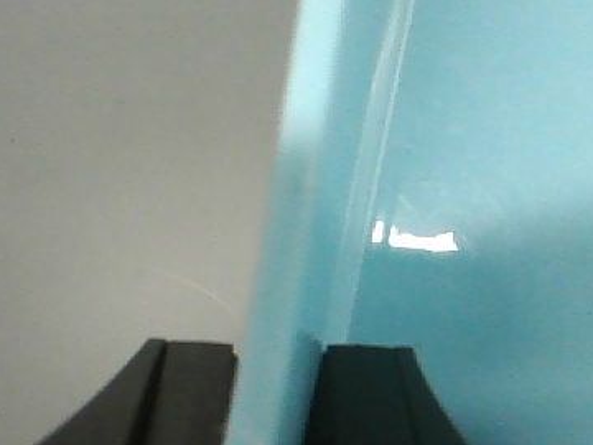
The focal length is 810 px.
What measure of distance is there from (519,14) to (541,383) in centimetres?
7.8

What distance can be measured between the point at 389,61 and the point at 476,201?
0.04 meters

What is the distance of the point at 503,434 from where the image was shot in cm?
17.5

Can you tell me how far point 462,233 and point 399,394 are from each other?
8.4 cm

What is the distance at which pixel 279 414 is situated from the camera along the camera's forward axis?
85 mm

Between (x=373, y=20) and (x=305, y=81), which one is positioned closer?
(x=305, y=81)

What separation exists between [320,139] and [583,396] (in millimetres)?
98

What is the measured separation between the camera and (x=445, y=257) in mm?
181

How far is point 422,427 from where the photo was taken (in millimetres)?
95

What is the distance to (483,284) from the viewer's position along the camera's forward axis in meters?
0.18

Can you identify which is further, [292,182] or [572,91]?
[572,91]

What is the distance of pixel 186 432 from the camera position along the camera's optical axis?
0.09 metres

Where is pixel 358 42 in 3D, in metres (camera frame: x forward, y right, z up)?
(0.136, 0.010, 0.030)

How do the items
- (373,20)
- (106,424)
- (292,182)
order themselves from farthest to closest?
1. (373,20)
2. (292,182)
3. (106,424)

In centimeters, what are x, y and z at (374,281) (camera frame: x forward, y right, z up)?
(18.2, 1.7, -1.3)

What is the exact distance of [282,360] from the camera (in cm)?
8.6

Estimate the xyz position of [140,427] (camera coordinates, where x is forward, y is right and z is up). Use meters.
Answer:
(0.091, -0.018, -0.023)

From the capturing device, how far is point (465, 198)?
0.588 feet

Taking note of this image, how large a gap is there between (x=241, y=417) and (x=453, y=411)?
10.5cm

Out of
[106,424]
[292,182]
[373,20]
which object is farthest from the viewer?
[373,20]

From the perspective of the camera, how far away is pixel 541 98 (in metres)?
0.17

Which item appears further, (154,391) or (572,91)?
(572,91)

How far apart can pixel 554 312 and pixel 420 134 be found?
4.7 centimetres
